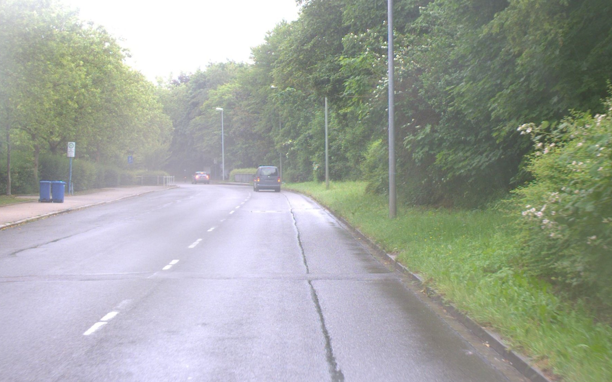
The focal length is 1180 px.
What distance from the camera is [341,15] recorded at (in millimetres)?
37368

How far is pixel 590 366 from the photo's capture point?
24.5ft

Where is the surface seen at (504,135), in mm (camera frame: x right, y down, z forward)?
(3762, -1044, 22364)

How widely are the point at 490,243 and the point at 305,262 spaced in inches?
129

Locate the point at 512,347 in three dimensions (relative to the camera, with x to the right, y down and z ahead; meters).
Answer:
(1.67, 1.25, 9.54)

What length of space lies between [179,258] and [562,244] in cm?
925

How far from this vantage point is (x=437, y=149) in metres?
27.9

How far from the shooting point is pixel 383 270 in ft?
59.9

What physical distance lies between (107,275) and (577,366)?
399 inches

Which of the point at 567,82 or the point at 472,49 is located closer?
the point at 567,82

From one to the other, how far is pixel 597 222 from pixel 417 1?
24.4m

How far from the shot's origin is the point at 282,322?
11.8 meters

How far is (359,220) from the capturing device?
30592 mm

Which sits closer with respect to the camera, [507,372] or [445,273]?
[507,372]

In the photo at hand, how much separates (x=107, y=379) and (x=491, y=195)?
20.6 meters

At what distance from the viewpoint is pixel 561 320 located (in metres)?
9.61

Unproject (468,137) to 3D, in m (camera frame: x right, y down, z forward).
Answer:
(3.80, -1.23, 27.53)

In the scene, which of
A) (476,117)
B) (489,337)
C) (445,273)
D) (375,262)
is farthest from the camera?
(476,117)

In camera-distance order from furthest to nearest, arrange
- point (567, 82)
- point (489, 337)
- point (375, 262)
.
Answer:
point (567, 82), point (375, 262), point (489, 337)

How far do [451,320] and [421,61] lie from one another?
58.2 ft

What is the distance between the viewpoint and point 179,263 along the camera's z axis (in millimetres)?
18729

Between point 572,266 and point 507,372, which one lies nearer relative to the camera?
point 507,372

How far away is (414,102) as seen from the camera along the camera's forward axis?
29.2 meters
